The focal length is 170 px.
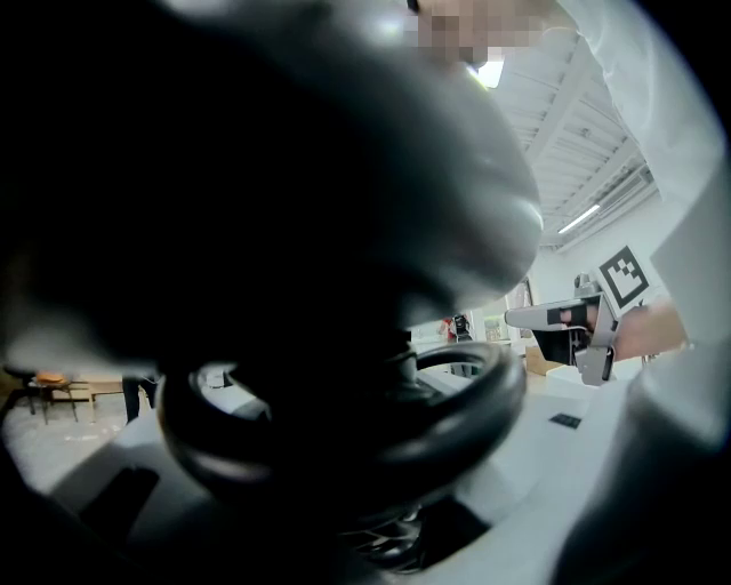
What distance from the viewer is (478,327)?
3.51 m

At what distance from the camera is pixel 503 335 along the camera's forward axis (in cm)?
341.9

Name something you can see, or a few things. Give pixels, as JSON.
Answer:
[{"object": "hair dryer", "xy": [344, 230]}]
